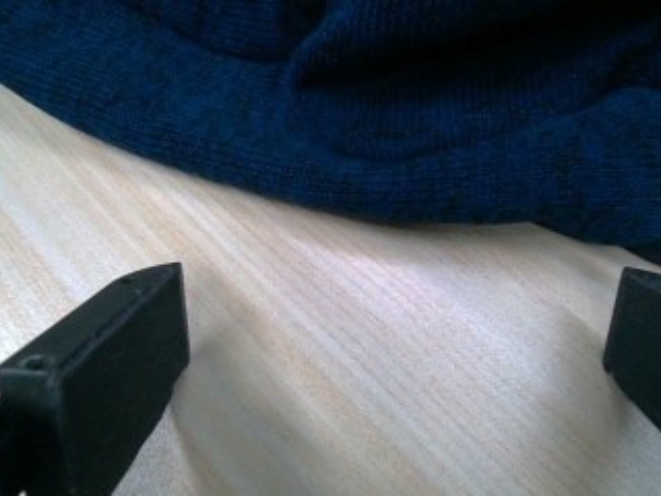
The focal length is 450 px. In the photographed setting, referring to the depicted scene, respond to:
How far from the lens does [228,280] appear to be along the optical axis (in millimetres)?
109

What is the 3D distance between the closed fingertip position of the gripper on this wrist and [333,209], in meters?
0.021

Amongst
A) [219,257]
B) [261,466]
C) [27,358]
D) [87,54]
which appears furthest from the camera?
[87,54]

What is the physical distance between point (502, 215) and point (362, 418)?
56 millimetres

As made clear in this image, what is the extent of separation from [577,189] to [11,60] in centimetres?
17.1

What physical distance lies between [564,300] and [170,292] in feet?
0.282

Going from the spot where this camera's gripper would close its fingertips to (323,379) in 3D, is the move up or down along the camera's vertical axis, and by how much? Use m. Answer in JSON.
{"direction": "down", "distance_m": 0.022}

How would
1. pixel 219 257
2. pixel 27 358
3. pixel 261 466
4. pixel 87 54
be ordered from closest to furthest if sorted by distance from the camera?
1. pixel 27 358
2. pixel 261 466
3. pixel 219 257
4. pixel 87 54

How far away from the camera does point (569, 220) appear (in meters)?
0.103

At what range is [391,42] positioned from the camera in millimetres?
117

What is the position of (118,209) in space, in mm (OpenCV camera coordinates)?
(-55, -10, 120)

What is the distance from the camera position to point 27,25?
0.498 feet

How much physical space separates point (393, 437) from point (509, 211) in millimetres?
57

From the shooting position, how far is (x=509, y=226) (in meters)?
0.113

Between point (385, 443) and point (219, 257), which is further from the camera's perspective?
point (219, 257)

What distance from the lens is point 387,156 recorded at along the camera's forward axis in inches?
4.64

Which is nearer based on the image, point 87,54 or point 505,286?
point 505,286

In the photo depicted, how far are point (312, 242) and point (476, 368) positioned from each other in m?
0.048

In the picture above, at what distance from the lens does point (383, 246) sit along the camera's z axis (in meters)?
0.111

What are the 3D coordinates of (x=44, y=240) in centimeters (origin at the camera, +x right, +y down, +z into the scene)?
(-7.2, -0.2, 11.7)

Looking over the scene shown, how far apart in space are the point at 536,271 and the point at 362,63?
0.072m

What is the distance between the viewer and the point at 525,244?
0.109 meters

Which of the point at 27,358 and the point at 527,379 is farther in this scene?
the point at 527,379

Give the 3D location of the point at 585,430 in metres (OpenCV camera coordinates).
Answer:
(0.053, 0.038, 0.090)

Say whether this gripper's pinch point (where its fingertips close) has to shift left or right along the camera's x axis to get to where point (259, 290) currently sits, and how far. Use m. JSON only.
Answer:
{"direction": "left", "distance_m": 0.031}

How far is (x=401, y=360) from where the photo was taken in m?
0.098

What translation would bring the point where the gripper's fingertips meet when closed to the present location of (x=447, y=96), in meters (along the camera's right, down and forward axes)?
(0.019, -0.049, 0.012)
